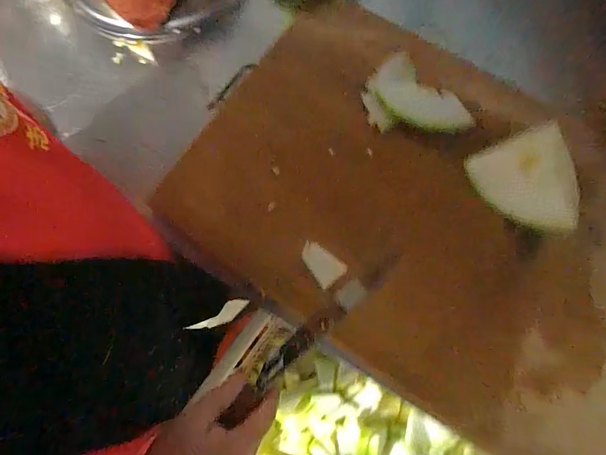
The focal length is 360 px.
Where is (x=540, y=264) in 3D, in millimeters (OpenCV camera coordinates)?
(304, 47, 463)

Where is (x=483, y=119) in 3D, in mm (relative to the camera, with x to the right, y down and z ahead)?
(244, -145, 490)

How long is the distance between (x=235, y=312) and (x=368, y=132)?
0.301m

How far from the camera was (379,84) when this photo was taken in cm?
51.0

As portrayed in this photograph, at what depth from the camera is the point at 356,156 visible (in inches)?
19.61

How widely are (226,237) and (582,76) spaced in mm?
522

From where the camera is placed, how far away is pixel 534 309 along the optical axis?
17.67 inches

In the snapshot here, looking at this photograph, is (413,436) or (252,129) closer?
(252,129)

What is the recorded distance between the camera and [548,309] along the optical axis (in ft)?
1.470

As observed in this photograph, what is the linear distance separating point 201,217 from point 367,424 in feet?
1.584

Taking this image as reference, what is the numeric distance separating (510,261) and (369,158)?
0.741 ft

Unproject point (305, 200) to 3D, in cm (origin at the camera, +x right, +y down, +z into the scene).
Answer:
(0.3, -3.7, 49.4)

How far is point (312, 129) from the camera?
0.517 m

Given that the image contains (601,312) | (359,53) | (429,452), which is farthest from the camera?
(429,452)

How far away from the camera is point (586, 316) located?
439mm

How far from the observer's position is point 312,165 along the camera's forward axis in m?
0.505

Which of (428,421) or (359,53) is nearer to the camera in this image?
(359,53)

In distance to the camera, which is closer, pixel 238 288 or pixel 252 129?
pixel 238 288

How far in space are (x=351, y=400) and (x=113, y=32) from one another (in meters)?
0.754

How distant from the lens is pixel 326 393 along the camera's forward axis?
0.658 meters

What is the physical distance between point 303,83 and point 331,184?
160mm

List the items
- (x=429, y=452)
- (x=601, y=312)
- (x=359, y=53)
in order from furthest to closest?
1. (x=429, y=452)
2. (x=359, y=53)
3. (x=601, y=312)

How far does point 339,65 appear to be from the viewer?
52.0 centimetres
